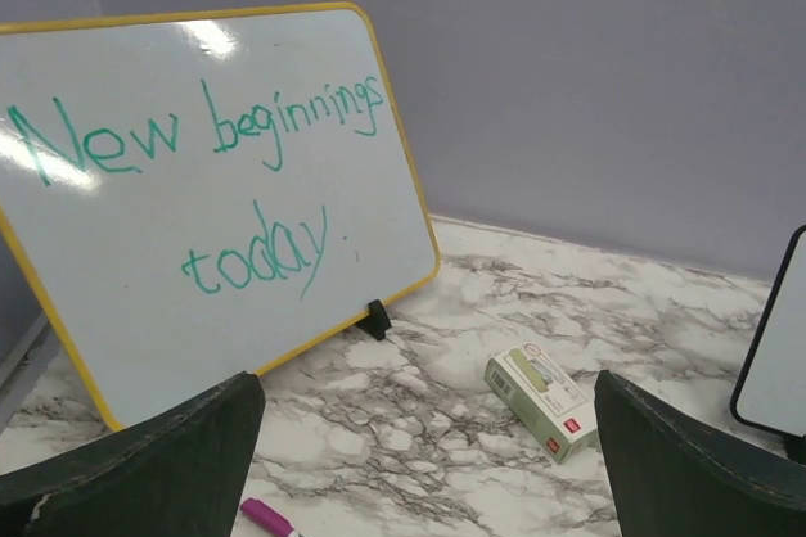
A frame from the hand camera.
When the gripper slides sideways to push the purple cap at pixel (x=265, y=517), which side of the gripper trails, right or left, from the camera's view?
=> Right.
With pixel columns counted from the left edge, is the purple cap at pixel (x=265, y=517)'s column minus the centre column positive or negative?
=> Negative.
